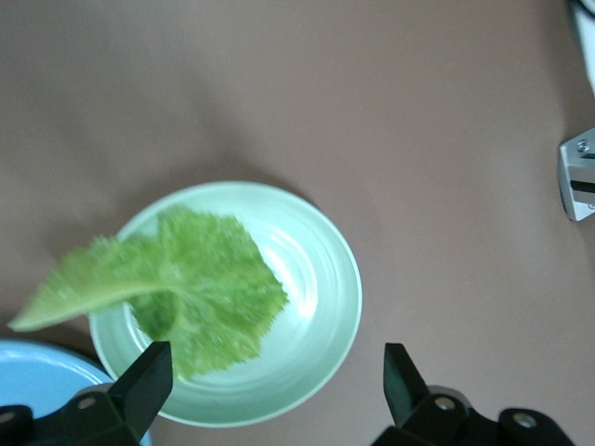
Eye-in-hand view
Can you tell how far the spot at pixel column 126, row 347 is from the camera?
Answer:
The spot at pixel column 126, row 347 sits about 10.6 inches away.
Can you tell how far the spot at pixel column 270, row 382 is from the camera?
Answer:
The spot at pixel column 270, row 382 sits about 12.0 inches away.
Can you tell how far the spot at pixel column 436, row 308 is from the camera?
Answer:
The spot at pixel column 436, row 308 sits about 13.5 inches away.
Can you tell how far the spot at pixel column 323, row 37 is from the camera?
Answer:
The spot at pixel column 323, row 37 sits about 10.3 inches away.
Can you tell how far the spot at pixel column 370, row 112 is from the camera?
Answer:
The spot at pixel column 370, row 112 sits about 11.1 inches away.
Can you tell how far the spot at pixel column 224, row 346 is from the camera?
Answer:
The spot at pixel column 224, row 346 sits about 11.1 inches away.
